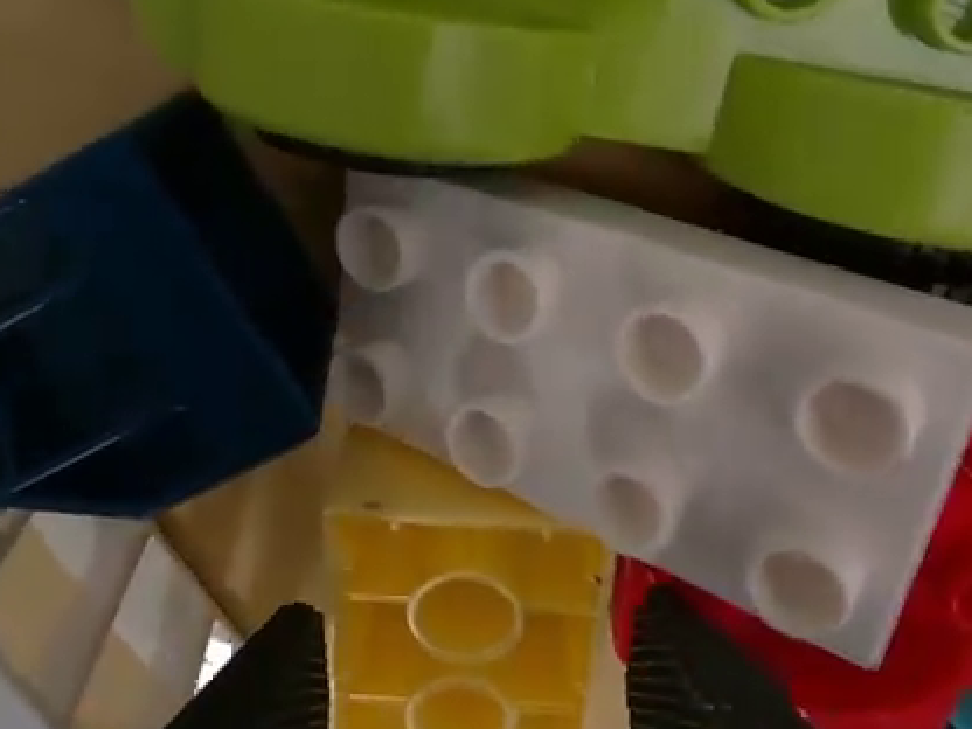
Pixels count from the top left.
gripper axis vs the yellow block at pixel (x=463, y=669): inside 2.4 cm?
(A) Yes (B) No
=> (A) Yes
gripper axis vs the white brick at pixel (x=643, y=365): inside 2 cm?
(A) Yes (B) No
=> (B) No
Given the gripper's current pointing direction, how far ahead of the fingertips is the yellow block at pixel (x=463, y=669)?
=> 0.006 m
